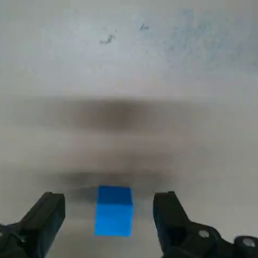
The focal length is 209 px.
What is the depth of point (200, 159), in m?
0.226
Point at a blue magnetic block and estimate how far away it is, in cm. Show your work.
Position in the image: (113, 210)
Edges: (112, 236), (116, 186)
Size in pixels = sqrt((116 - 112)^2 + (236 - 186)^2) = 50 px
Actual size ≈ 4.8 cm
Depth = focal length * actual size / size in pixels = 209 * 4.8 / 50 = 20.1 cm
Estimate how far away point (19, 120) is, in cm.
20.5
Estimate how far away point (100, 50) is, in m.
0.194
